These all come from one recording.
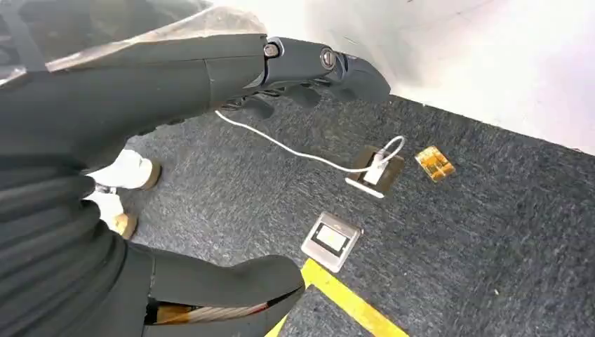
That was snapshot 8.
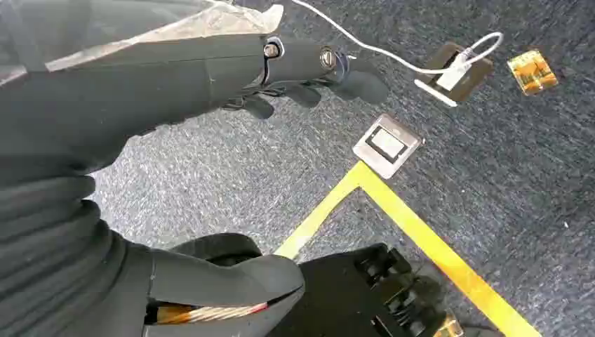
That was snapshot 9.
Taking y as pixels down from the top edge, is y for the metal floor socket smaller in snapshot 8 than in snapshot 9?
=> No
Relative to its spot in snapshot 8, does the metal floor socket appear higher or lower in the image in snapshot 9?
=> Higher
